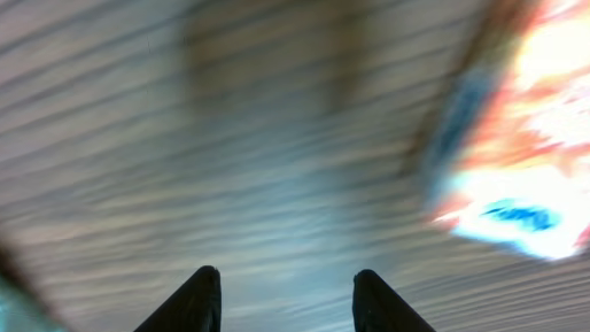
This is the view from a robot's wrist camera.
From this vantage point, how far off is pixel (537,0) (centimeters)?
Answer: ~9.0 centimeters
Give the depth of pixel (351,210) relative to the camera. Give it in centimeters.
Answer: ~14.4 centimeters
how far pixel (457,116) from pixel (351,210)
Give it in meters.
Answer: ~0.052 meters
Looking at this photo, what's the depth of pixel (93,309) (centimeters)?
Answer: ~16.8 centimeters
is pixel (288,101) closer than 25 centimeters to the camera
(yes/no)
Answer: yes
